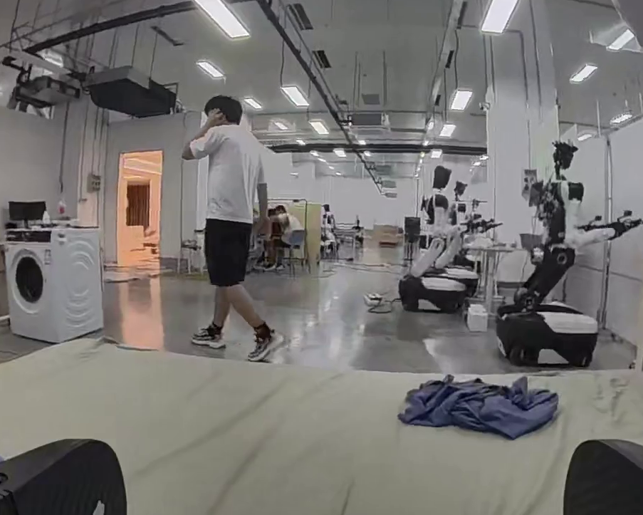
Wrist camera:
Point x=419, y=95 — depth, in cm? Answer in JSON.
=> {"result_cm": 856.0}
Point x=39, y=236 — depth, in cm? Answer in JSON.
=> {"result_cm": 250.8}
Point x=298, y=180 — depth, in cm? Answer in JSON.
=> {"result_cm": 834.7}
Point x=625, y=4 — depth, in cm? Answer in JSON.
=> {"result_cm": 101.3}
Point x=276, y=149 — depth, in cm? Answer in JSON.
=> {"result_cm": 834.2}
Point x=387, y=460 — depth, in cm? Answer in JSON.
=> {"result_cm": 66.6}
